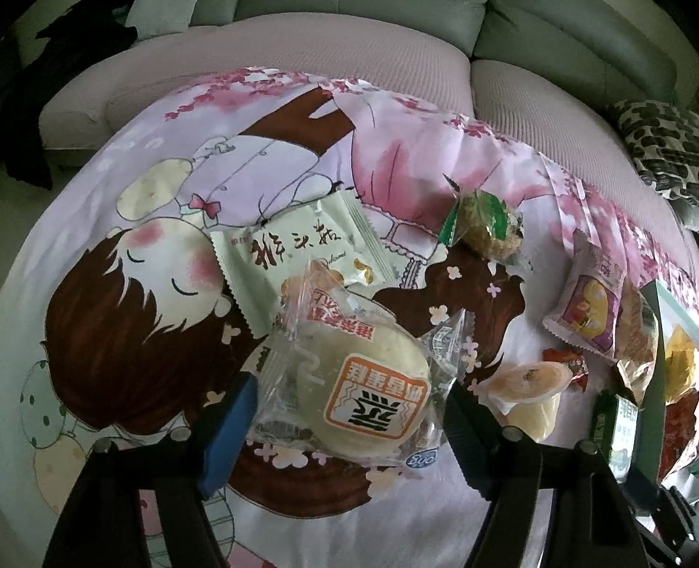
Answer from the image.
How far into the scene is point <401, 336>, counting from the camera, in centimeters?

10.4 cm

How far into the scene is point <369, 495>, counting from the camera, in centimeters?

11.4 cm

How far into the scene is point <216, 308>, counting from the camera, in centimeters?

14.9 cm

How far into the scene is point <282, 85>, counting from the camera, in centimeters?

26.7 cm

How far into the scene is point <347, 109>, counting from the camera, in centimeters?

24.5 cm

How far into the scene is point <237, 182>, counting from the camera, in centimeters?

18.4 cm

